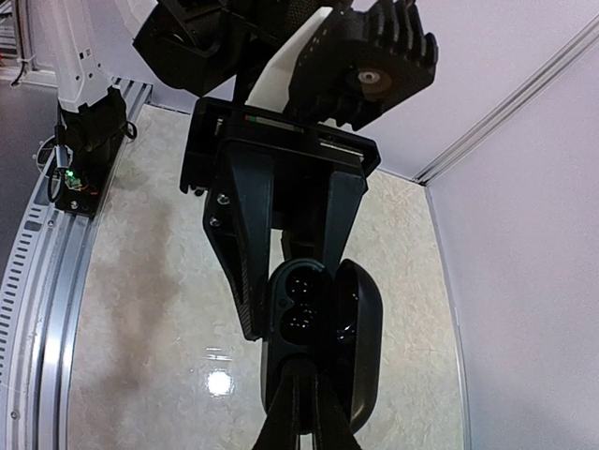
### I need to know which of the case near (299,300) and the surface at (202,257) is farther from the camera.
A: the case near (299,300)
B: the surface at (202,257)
B: the surface at (202,257)

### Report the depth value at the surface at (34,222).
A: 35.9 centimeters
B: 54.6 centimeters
A: 35.9 centimeters

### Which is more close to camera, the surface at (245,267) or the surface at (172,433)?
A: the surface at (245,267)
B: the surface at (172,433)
A: the surface at (245,267)

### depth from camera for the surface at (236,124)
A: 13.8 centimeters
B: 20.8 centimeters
A: 13.8 centimeters

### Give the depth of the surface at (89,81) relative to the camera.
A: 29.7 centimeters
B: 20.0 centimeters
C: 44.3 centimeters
A: 29.7 centimeters

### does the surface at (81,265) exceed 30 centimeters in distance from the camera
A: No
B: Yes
B: Yes

